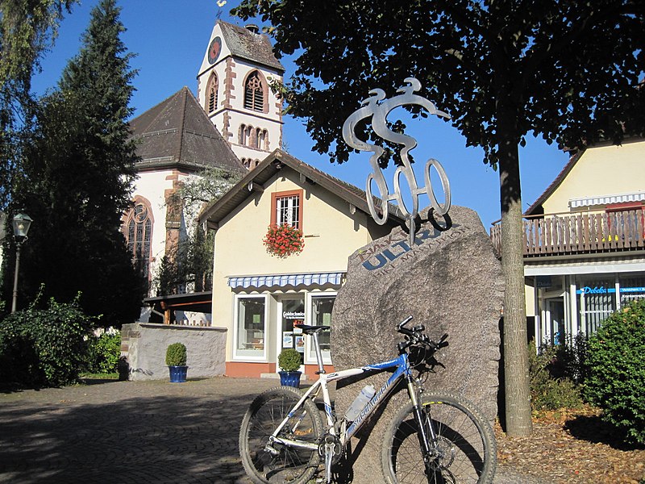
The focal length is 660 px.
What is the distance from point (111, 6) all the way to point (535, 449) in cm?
3133

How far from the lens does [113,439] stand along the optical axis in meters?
7.98

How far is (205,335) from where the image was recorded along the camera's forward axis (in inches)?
758

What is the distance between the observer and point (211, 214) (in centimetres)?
2059

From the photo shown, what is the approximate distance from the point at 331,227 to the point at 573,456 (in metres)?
12.9

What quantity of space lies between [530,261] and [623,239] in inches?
107

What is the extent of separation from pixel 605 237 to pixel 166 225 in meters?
25.7

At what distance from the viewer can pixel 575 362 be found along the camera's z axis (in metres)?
10.5

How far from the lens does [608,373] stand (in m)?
6.64

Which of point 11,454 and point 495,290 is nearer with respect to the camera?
point 495,290

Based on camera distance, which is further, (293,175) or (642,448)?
(293,175)

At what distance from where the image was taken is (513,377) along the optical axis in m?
7.75

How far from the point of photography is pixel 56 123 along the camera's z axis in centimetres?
1802

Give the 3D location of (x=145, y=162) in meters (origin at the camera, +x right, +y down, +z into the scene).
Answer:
(-10.85, -4.87, 40.47)

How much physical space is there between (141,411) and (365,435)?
6397mm

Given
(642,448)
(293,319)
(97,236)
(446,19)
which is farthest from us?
(97,236)

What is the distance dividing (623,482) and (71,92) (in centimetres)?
1965

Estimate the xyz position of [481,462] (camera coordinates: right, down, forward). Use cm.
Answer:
(112, 155, 464)

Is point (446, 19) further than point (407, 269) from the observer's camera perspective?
Yes

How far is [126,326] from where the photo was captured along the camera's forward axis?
1708 centimetres

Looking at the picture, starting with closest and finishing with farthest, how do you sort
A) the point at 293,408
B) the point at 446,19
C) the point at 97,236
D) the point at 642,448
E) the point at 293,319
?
the point at 293,408, the point at 642,448, the point at 446,19, the point at 293,319, the point at 97,236

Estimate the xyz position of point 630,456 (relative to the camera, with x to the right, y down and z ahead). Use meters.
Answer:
(2.93, 2.03, 6.27)

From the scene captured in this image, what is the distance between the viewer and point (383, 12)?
29.6ft
